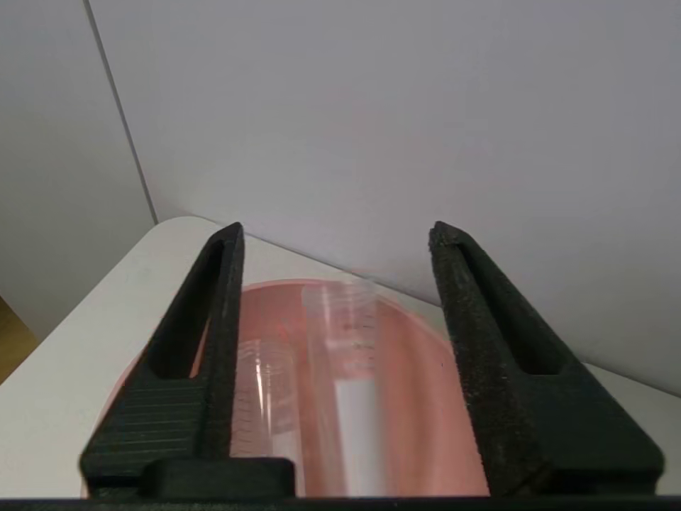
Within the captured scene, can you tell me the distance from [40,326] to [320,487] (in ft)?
2.466

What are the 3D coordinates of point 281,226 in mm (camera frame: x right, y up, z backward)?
(-40, 19, -307)

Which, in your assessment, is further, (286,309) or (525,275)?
(525,275)

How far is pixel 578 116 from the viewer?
0.187 m

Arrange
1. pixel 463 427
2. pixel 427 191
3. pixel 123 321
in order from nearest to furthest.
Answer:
pixel 463 427 → pixel 427 191 → pixel 123 321

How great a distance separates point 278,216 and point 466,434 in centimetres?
17.4

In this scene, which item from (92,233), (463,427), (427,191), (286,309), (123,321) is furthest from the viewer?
(92,233)

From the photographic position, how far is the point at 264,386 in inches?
9.02

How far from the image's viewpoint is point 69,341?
0.882 feet

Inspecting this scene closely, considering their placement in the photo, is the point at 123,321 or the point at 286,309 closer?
the point at 286,309

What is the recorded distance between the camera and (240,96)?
23.9 centimetres

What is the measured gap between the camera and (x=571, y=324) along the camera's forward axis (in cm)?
27.3

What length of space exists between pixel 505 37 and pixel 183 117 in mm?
179

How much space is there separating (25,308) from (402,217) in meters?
0.721

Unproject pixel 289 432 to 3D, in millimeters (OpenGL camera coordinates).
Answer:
(-26, -88, -226)

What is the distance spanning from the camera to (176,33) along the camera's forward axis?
0.732 ft

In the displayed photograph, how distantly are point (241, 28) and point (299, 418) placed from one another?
0.191 meters

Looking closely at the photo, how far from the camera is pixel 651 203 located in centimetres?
20.3

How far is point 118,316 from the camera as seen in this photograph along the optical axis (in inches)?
11.15

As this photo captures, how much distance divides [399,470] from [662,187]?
16.6cm

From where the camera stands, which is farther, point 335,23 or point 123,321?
point 123,321

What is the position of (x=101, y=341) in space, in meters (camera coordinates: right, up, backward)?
(-0.148, -0.053, -0.270)

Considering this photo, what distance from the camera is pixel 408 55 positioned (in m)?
0.193
